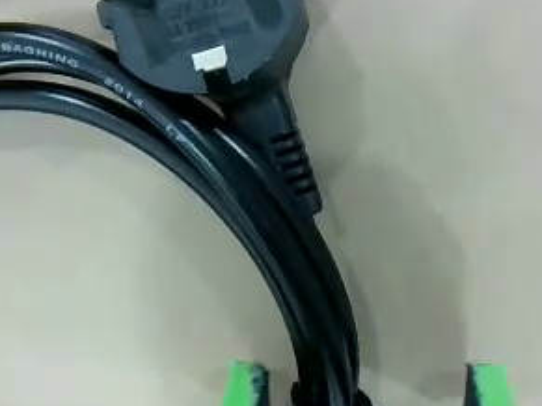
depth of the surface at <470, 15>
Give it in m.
Maybe 0.136 m.
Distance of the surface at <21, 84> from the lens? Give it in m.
It's about 0.140 m away.
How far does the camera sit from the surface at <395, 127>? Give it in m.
0.144 m.
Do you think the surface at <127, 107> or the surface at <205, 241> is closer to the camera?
The surface at <127, 107>, I think.
